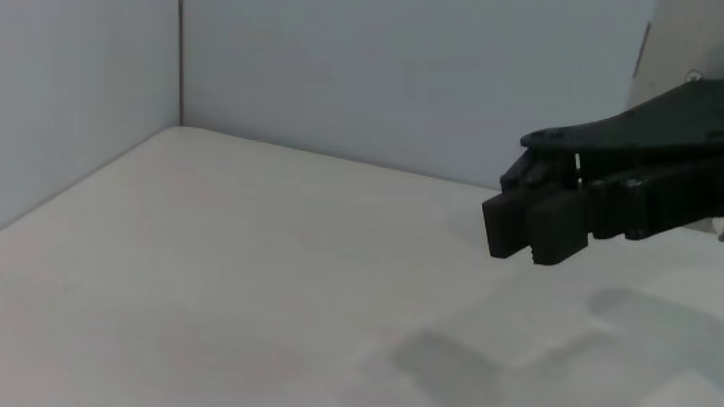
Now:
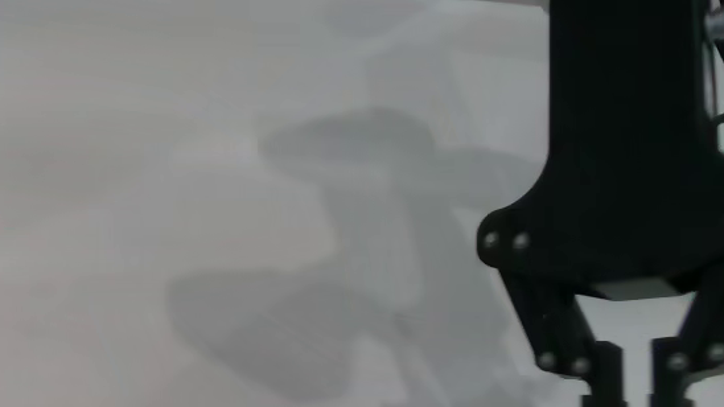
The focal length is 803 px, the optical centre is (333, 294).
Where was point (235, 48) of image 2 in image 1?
[413, 251]
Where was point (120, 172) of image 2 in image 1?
[330, 366]
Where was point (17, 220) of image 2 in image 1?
[248, 405]
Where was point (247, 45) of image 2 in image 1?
[424, 250]
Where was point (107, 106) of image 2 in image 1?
[310, 298]
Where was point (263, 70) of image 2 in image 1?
[441, 276]
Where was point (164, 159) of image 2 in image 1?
[366, 357]
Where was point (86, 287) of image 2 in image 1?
out of view
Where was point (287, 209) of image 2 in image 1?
out of view
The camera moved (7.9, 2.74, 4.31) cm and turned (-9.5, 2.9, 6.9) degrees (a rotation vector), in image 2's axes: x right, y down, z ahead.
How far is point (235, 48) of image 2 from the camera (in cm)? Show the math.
Match in image 1: (413, 251)
Lens distortion: small
With the camera's turn undone = (413, 251) rotated by (9.5, -2.9, -6.9) degrees = (360, 109)
Parallax in x = 360 - 235 = 125 px
Pixels from centre = 360 - 333 = 27 px
Depth = (focal length * move right - pixels from centre * move ahead) / parallax = (803 * 7.9 - 27 * 4.31) / 125 = (6343.7 - 116.37) / 125 = 6227.33 / 125 = 49.8 cm
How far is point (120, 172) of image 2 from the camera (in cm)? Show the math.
Match in image 1: (330, 366)
Lens distortion: small
With the camera's turn undone = (330, 366) rotated by (9.5, -2.9, -6.9) degrees = (290, 235)
Parallax in x = 290 - 120 = 170 px
Pixels from centre = 290 - 333 = -43 px
Depth = (focal length * move right - pixels from centre * move ahead) / parallax = (803 * 7.9 - (-43) * 4.31) / 170 = (6343.7 - (-185.33)) / 170 = 6529.03 / 170 = 38.4 cm
